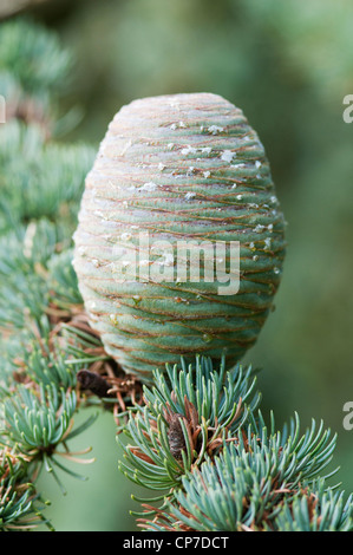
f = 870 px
the upright conifer cone at pixel (171, 214) breadth = 5 centimetres
